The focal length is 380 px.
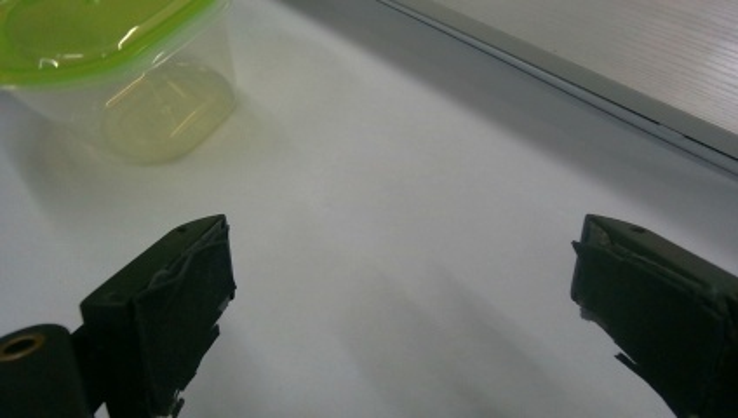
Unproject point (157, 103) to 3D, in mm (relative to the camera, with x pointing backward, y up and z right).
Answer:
(-202, 56, -113)

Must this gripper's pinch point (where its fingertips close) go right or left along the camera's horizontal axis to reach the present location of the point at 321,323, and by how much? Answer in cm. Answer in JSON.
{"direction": "left", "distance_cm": 2.6}

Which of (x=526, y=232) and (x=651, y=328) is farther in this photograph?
(x=526, y=232)

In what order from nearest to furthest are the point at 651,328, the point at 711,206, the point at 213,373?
the point at 651,328 < the point at 213,373 < the point at 711,206

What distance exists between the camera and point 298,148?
0.587 ft

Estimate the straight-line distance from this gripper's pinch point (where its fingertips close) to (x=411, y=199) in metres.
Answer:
0.050

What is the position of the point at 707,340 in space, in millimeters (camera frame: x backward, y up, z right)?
(-60, -21, 55)

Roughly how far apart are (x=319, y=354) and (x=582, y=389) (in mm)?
85

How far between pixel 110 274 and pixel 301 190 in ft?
0.272

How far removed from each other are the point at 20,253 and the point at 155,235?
0.187 ft

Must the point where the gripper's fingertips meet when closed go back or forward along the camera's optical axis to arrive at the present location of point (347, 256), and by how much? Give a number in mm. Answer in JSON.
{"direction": "forward", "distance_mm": 35}

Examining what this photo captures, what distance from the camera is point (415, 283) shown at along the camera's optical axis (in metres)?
0.140

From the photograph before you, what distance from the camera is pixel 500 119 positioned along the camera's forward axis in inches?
7.15

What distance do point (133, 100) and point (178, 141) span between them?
0.047 metres

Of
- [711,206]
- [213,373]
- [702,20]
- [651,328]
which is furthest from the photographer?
[702,20]

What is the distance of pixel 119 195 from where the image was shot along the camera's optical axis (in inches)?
6.72

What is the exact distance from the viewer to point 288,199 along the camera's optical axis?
164 mm

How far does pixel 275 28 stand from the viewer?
0.768ft

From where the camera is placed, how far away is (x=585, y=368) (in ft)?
0.397

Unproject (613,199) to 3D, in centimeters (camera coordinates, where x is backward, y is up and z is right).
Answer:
(-15.4, 0.4, 10.0)

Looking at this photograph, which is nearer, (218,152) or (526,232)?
(526,232)

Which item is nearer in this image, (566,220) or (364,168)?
(566,220)

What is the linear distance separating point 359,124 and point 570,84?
0.342ft

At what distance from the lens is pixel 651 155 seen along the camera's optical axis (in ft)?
0.537

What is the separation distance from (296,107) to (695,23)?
0.203 m

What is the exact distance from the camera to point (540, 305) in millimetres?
133

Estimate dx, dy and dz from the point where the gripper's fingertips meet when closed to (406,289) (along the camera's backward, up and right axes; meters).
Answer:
(-0.027, -0.023, 0.005)
